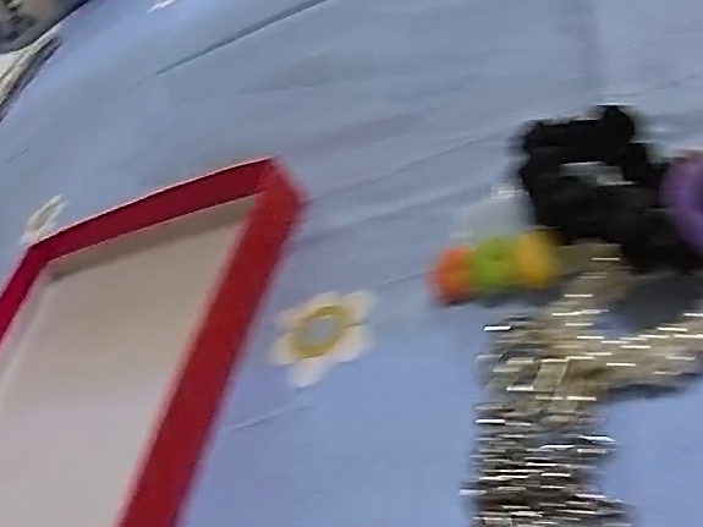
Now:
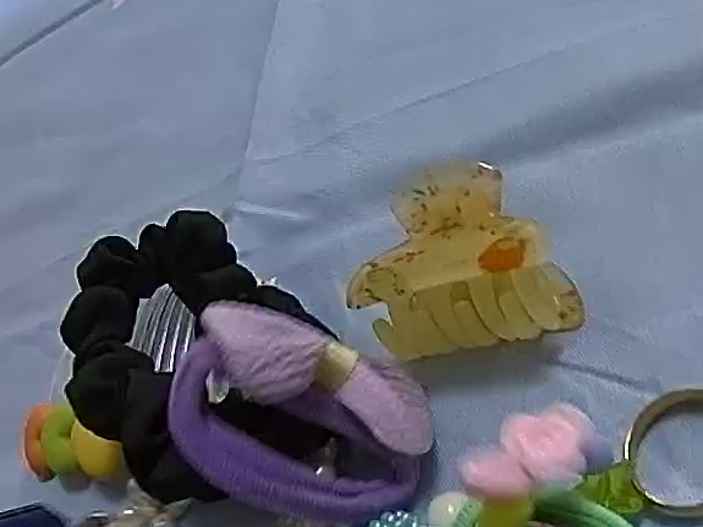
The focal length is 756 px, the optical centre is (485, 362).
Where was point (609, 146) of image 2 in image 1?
out of view
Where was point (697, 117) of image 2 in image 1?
out of view
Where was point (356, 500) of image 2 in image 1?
out of view
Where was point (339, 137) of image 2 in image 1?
[678, 82]
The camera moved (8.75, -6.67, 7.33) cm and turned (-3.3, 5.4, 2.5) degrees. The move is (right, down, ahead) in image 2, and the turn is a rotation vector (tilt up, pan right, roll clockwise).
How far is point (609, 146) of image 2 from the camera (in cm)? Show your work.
In image 1: out of view, so can't triangulate
Estimated depth ≈ 17.0 cm
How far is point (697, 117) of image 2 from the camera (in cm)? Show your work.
In image 1: out of view, so can't triangulate
Estimated depth ≈ 16.6 cm
